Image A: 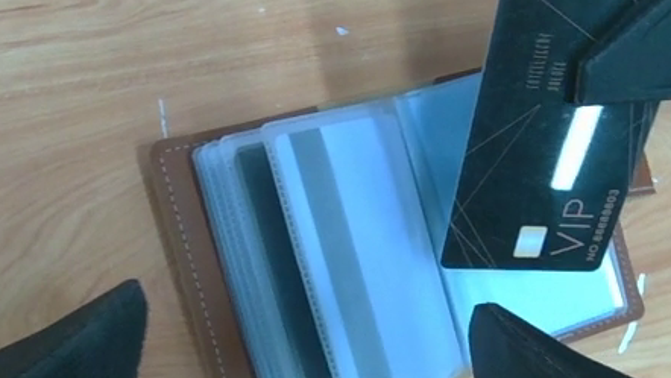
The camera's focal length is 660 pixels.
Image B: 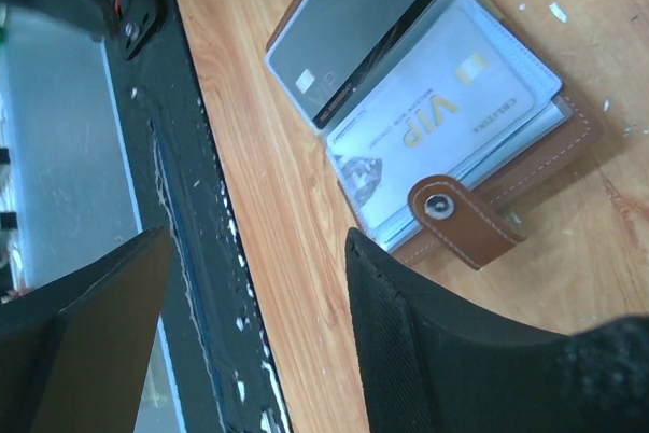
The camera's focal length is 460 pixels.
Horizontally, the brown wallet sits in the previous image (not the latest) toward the left.
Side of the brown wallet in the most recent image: right.
